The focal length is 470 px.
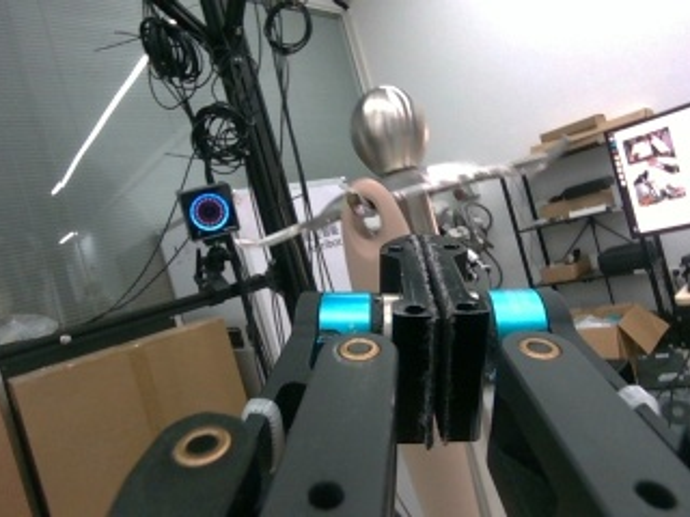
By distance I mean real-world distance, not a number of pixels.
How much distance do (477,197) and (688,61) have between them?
140.9 centimetres

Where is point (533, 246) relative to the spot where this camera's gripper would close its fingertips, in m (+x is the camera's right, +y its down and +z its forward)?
(1.254, -0.088, 2.962)

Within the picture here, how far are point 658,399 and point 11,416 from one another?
2020mm

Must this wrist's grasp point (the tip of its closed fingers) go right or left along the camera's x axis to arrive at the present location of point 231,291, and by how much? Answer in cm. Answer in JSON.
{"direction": "left", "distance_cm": 32.0}

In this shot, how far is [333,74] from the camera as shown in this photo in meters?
3.52

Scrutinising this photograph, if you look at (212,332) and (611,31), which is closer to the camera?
(212,332)

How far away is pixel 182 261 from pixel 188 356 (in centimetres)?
71.0

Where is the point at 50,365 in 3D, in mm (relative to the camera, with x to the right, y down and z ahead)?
(-1066, 388, 1749)

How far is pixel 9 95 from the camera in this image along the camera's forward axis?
2.41 m

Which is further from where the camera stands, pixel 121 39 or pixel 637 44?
pixel 121 39

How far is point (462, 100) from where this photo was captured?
3.22 m

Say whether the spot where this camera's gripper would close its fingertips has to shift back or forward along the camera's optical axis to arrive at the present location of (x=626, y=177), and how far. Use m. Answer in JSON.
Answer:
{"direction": "forward", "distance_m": 1.321}

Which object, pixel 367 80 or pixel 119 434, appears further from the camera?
pixel 367 80

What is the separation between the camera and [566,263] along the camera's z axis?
2802mm

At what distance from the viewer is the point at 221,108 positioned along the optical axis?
51.05 inches

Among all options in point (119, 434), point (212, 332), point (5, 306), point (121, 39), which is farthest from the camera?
point (121, 39)

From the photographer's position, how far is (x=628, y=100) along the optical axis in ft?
8.20

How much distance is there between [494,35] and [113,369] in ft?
9.43

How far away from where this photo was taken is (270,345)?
56.04 inches

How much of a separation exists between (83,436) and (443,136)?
9.220 ft

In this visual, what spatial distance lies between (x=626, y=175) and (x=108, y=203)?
246.2cm

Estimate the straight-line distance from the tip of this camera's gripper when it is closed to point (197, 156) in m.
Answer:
1.31

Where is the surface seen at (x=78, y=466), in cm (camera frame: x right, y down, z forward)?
(-88.0, 69.0, 159.0)

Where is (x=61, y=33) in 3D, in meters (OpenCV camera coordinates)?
(-1.533, -1.223, 2.606)

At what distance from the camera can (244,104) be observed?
4.474 feet

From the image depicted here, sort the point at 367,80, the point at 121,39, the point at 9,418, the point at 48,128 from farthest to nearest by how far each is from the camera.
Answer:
the point at 367,80
the point at 121,39
the point at 48,128
the point at 9,418

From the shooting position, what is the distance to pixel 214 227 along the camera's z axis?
1.19 m
